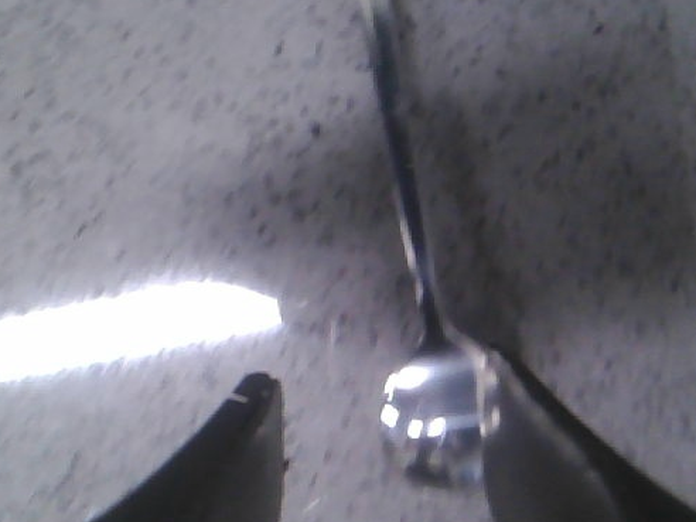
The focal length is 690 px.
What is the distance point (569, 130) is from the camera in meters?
0.17

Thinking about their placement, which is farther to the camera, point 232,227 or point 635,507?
point 232,227

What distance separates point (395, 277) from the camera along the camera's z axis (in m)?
0.17

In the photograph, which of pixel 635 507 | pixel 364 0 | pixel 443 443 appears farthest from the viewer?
pixel 443 443

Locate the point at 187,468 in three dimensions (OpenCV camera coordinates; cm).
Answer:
(-1.9, 2.5, 8.5)

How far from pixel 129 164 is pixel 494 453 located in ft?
0.36

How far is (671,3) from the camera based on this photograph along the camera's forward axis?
16.1cm

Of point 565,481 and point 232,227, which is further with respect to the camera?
point 232,227

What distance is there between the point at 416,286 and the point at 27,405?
10.4 cm

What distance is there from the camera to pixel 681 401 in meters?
0.18

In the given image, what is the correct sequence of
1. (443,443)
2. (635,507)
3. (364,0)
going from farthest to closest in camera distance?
(443,443) > (364,0) > (635,507)

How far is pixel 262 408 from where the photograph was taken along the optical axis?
0.327 ft

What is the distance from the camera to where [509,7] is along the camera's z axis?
16.2cm

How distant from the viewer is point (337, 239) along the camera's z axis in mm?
174

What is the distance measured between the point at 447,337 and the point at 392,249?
27 millimetres

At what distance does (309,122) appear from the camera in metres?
0.17

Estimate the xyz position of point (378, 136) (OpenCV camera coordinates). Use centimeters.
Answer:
(0.7, -3.0, 16.8)

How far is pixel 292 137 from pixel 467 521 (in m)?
0.11

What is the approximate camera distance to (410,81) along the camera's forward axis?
166 mm

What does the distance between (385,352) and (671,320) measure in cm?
7.3

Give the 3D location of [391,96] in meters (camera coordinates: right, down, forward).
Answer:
(0.010, -0.040, 0.166)

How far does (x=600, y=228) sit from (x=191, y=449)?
4.71 inches

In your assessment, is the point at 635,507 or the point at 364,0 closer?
the point at 635,507
